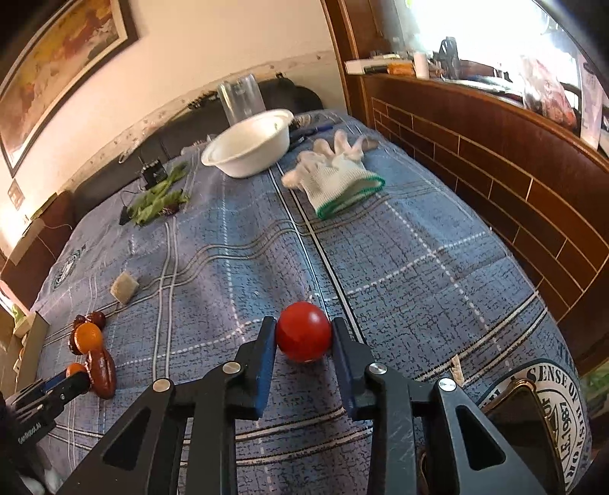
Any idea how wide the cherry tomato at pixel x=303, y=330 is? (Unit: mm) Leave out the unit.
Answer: 28
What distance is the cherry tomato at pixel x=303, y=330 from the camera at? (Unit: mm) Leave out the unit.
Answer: 102
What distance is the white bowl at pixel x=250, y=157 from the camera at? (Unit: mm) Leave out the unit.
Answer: 279
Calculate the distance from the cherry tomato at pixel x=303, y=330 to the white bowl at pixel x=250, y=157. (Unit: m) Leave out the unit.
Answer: 0.252
